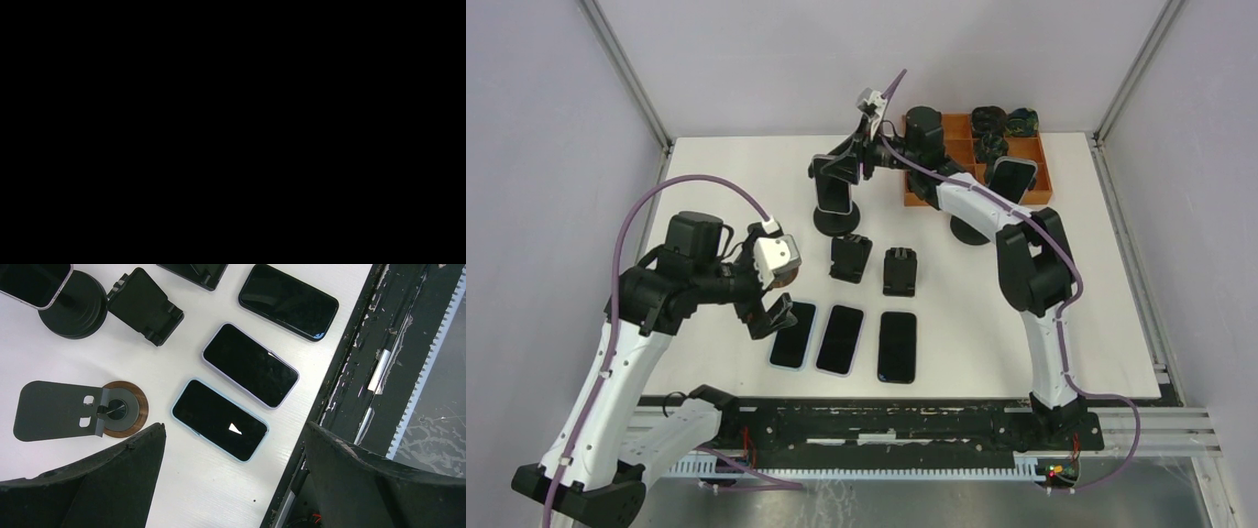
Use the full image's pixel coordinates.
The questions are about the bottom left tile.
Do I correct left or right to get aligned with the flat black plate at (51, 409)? Left, no doubt.
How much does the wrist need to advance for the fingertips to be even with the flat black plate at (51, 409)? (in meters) Estimated 0.082m.
